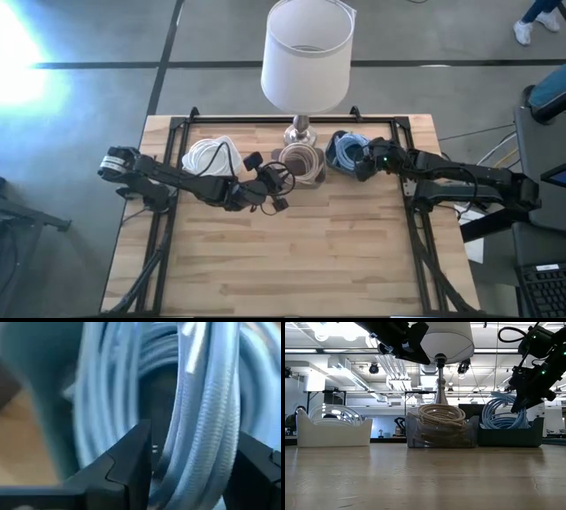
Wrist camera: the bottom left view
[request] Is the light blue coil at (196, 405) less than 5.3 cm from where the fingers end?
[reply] Yes
